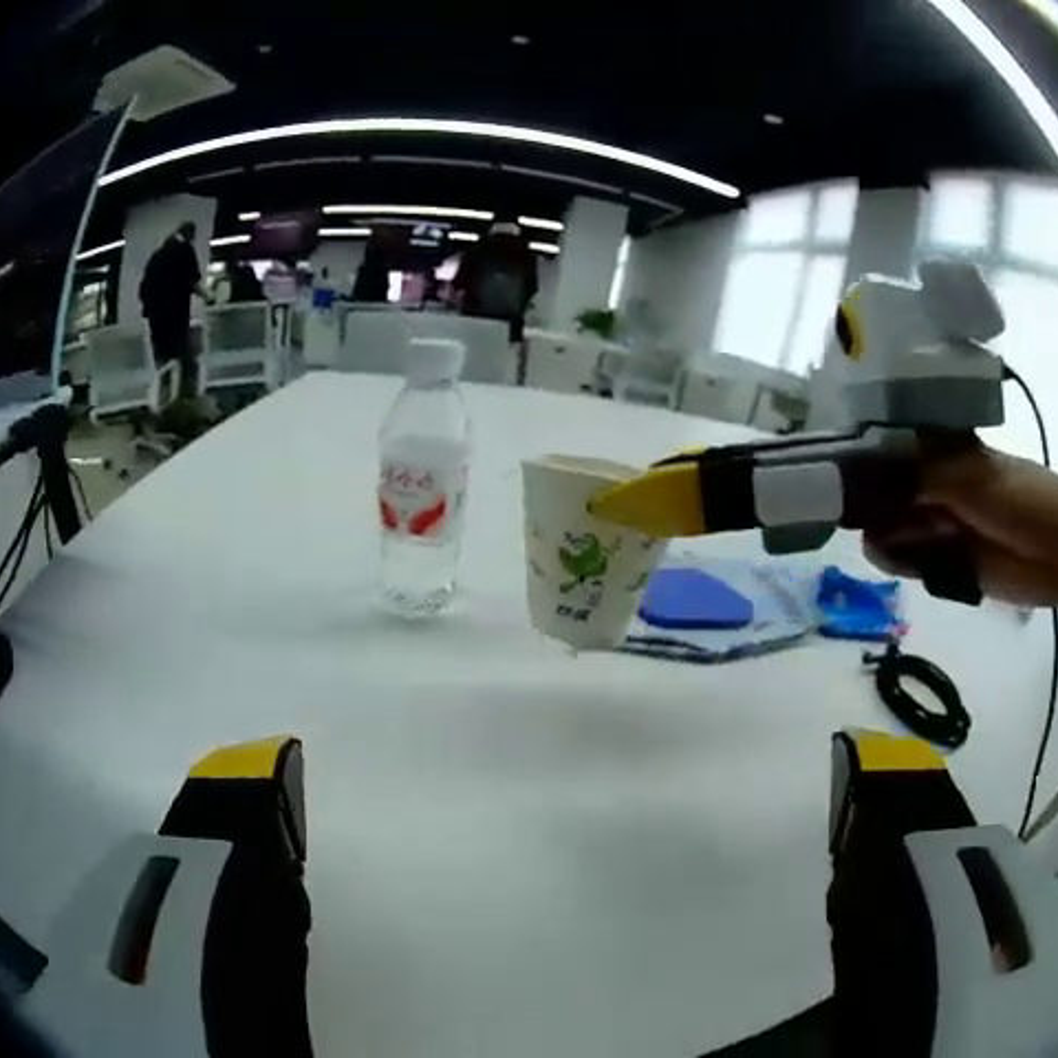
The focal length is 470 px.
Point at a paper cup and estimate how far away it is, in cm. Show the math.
Position in the image: (587, 563)
Opposite edges: (525, 555), (662, 549)
Span in pixels = sqrt((662 - 525)^2 + (555 - 549)^2) = 137 px
Actual span ≈ 6.2 cm
Depth = focal length * actual span / span in pixels = 470 * 6.2 / 137 = 21.3 cm
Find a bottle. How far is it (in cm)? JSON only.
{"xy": [426, 441], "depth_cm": 25.0}
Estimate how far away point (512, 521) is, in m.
0.46
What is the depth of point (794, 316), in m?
3.02
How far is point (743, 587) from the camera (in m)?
0.39
